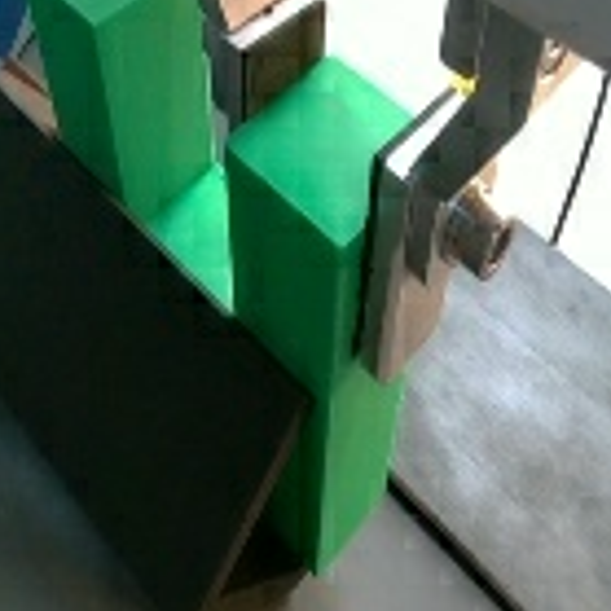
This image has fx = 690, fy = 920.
Prompt: For this image, determine the depth of the small dark olive-brown box-like fixture at (x=116, y=397). (Unit: inches) Return JSON.
Response: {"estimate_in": 6.3}

Prompt: depth of the surface at (x=318, y=142)
(Unit: inches) Return JSON.
Response: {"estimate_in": 5.2}

Prompt: How much is the distance from the surface at (x=318, y=142) to the small dark olive-brown box-like fixture at (x=116, y=397) (inches)? Return JSON.
Response: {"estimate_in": 2.6}

Prompt: Camera-to-surface at (x=10, y=164) range (inches)? Return JSON.
Response: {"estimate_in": 7.1}

